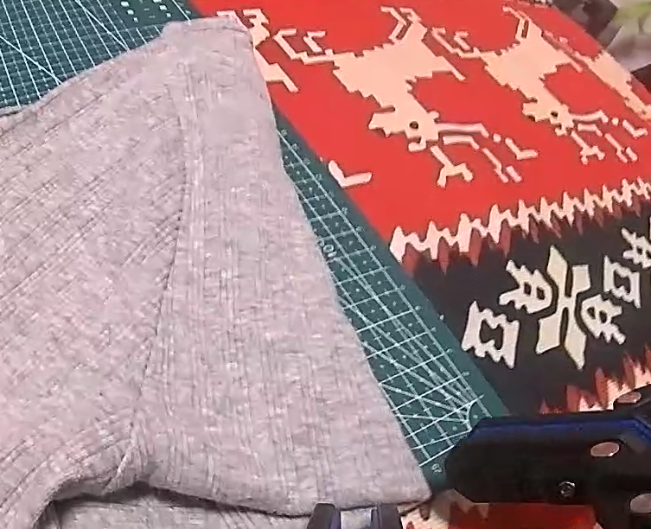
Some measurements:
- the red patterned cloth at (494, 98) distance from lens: 35 cm
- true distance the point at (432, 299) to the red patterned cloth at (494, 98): 17 cm
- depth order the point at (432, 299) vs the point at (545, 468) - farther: the point at (432, 299)
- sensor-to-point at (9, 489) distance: 13 cm
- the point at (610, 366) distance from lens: 24 cm
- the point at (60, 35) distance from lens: 28 cm
